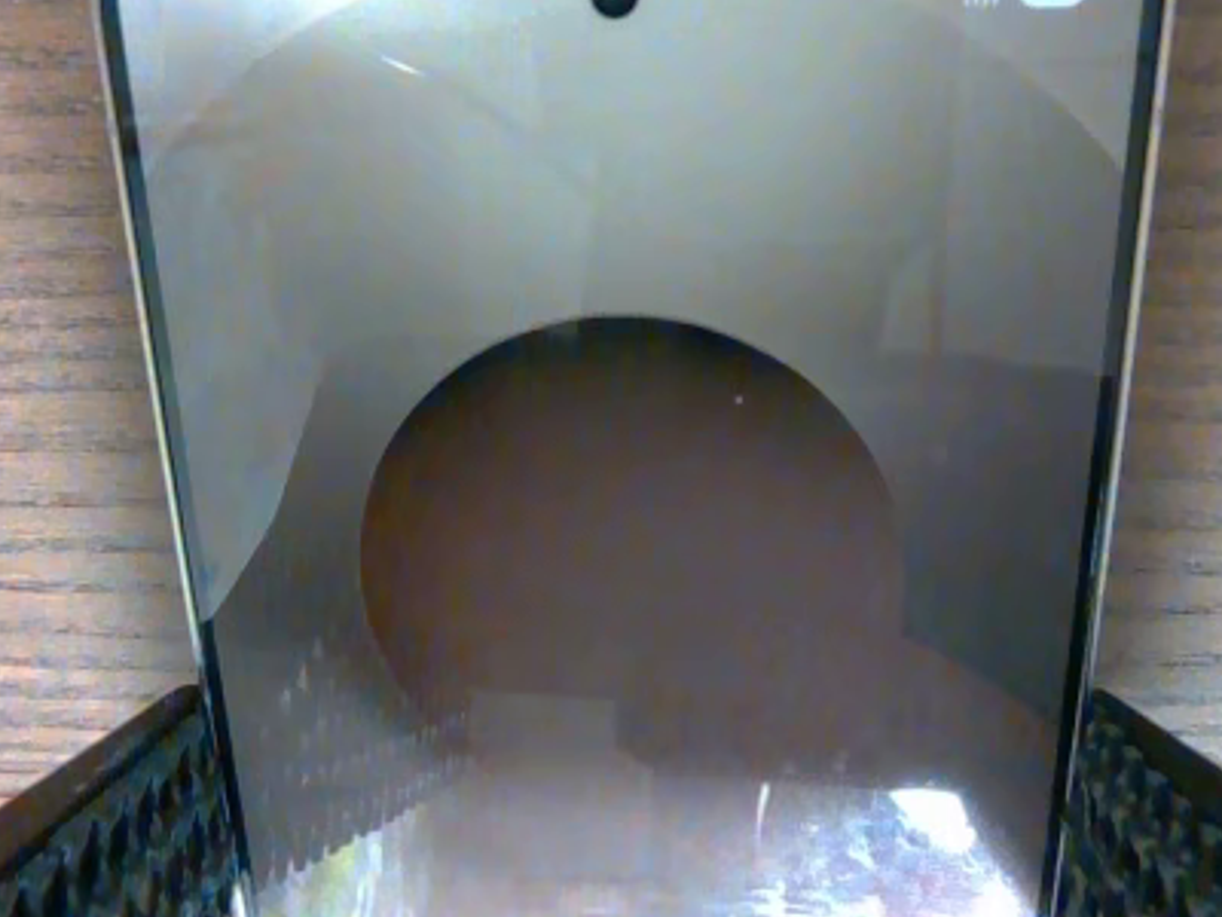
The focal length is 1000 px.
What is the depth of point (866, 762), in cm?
9.2
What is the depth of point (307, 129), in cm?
7.7
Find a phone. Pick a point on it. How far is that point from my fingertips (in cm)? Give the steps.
Where the fingertips would meet: pixel (652, 747), depth ≈ 9.5 cm
Phone: pixel (636, 206), depth ≈ 7.8 cm
Ahead = object depth - fingertip depth = 7.8 - 9.5 = -1.7 cm
Right of the fingertips ≈ -0.1 cm
Down from the fingertips ≈ -4.9 cm
Total distance = sqrt(ahead^2 + right^2 + down^2) = sqrt((-1.7)^2 + (-0.1)^2 + (-4.9)^2) = 5.2 cm
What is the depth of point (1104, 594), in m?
0.092
